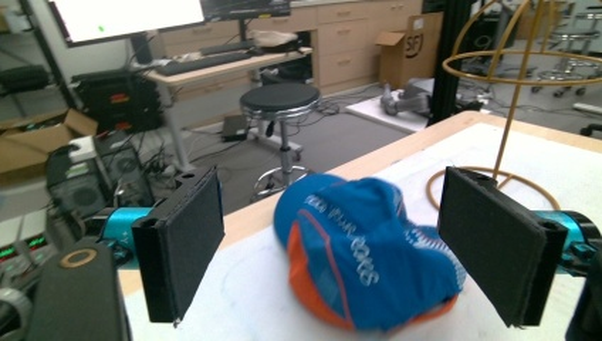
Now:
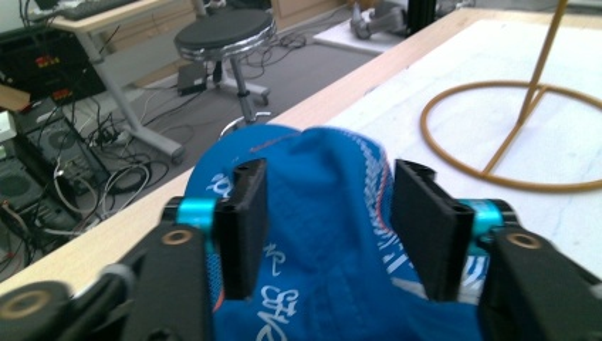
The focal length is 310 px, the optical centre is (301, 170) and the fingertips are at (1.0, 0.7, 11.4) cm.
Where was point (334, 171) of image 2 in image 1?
[380, 195]
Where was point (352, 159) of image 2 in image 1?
[388, 193]
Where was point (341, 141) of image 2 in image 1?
[384, 184]
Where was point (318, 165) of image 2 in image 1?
[371, 193]
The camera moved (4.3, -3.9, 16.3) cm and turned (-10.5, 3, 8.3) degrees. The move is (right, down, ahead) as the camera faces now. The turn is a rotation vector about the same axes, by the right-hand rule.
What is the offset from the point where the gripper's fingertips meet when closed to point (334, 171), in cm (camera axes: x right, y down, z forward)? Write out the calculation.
Same point in image 1: (380, 195)
Lens distortion: small
Without the rotation = (380, 195) rotated by (10.5, -3, -8.3) degrees = (362, 128)
Disparity in y = 128 − 171 = -43 px
Pixels from centre = 128 − 170 = -42 px
Depth = (focal length × move down − pixels from centre × move ahead) ÷ disparity = (310 × (-3.9) − (-42) × 16.3) ÷ (-43) = (-1209 − (-684.6)) ÷ (-43) = -524.4 ÷ (-43) = 12.2 cm
Right of the camera = (x − centre x) × depth ÷ focal length = (334 − 301) × 12.2 ÷ 310 = 1.3 cm
Down from the camera = (y − centre y) × depth ÷ focal length = (171 − 170) × 12.2 ÷ 310 = 0.0 cm
From the fingertips = (right, down, depth) − fingertips = (1.3, 0.0, 12.2) − (1.0, 0.7, 11.4) = (0.3, -0.7, 0.8) cm
Would closing now pinch that exact spot? maybe
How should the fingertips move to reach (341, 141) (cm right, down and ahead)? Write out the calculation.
Same point in image 1: (384, 184)
Lens distortion: small, but the point shifts too little to triangulate reliably
Depth by eye ≈ 13.3 cm
Right of the camera = (x − centre x) × depth ÷ focal length = (341 − 301) × 13.3 ÷ 310 = 1.7 cm
Down from the camera = (y − centre y) × depth ÷ focal length = (141 − 170) × 13.3 ÷ 310 = -1.2 cm
From the fingertips = (right, down, depth) − fingertips = (1.7, -1.2, 13.3) − (1.0, 0.7, 11.4) = (0.7, -1.9, 1.9) cm
Would closing now pinch that exact spot? no
